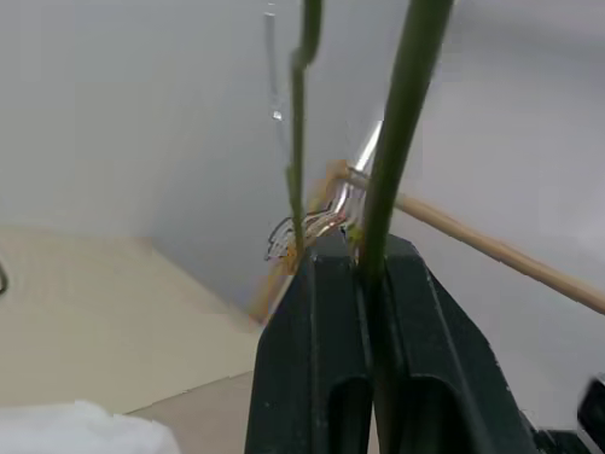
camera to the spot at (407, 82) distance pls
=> The depth is 6.0 cm.
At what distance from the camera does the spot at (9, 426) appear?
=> Looks like 32.7 cm.
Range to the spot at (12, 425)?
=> Roughly 32.9 cm.
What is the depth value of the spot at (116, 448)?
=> I'd say 33.3 cm.
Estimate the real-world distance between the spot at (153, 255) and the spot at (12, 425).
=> Approximately 60.7 cm.
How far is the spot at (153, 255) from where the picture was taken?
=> The depth is 92.4 cm.
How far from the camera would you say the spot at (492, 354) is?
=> 6.5 cm or so.
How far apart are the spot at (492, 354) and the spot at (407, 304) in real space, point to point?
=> That's roughly 1.3 cm.
